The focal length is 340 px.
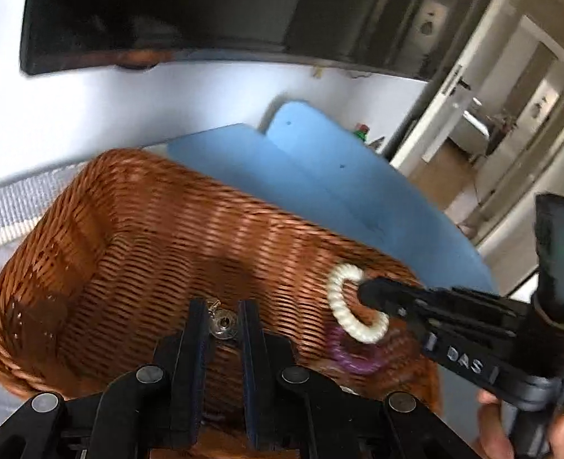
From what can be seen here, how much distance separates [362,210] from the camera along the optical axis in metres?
0.44

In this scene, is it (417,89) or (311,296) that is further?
(417,89)

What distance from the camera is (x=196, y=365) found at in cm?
8.0

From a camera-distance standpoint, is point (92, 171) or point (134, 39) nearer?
point (134, 39)

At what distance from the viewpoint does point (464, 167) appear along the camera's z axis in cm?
413.3

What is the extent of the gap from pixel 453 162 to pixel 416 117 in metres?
2.94

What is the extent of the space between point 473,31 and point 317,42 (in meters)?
1.47

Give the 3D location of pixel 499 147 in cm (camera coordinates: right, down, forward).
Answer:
(284.3, -98.2, 368.1)

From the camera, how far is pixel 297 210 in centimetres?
39.9

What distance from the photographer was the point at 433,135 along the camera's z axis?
1.88 meters

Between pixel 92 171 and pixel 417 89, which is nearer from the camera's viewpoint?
pixel 92 171

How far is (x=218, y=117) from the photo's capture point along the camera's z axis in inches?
16.70

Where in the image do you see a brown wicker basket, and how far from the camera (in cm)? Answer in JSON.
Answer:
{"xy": [133, 260], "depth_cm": 23.6}

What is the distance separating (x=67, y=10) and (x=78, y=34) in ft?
0.04

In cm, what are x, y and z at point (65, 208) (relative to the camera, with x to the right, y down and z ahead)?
(-13.1, -1.2, 17.9)

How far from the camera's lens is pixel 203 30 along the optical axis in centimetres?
16.1

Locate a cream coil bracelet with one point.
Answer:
(356,303)

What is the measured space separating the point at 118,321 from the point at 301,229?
0.15m

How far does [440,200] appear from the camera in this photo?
3076 millimetres
